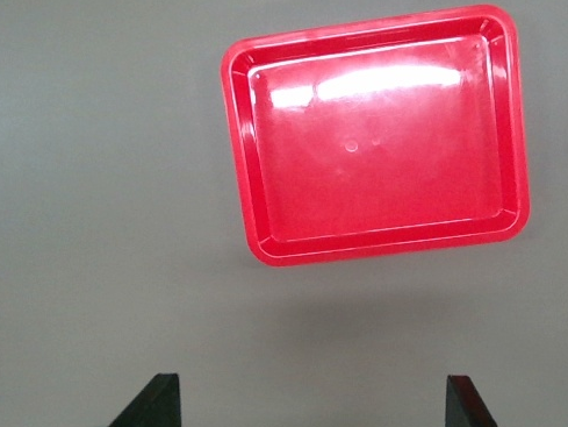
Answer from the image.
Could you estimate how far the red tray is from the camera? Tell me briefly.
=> Measured from the camera, the red tray is 0.535 m away.
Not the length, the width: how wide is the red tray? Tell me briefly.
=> Width-wise, the red tray comes in at 0.328 m.
